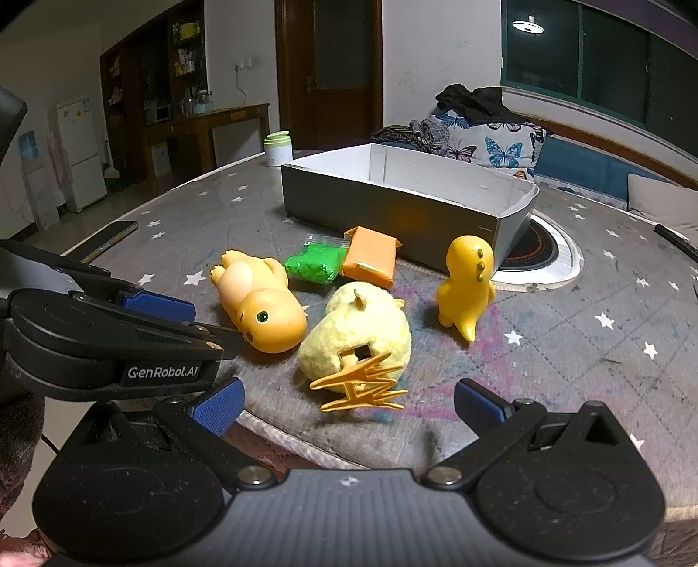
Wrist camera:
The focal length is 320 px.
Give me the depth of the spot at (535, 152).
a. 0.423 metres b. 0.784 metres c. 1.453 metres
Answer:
c
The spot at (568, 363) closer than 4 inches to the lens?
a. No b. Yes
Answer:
a
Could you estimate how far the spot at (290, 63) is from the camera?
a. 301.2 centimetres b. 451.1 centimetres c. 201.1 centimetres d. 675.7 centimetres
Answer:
c
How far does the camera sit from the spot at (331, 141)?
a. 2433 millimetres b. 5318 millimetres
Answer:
a
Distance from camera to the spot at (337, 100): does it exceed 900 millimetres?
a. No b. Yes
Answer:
b
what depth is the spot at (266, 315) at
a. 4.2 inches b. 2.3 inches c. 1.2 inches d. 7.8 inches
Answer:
d
